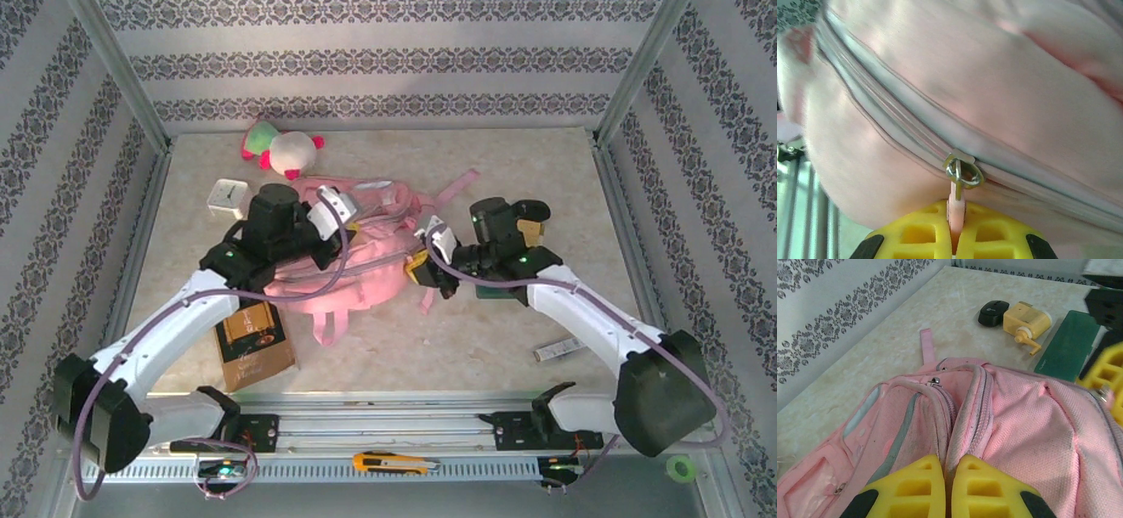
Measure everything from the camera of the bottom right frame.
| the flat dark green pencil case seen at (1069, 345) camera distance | 39.7 cm. |
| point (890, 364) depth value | 49.2 cm. |
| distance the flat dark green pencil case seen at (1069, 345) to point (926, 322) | 34.3 cm. |
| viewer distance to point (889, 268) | 58.0 cm. |
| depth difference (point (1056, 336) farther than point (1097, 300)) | 26.6 cm. |
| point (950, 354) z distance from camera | 47.5 cm. |
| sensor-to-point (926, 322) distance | 56.3 cm. |
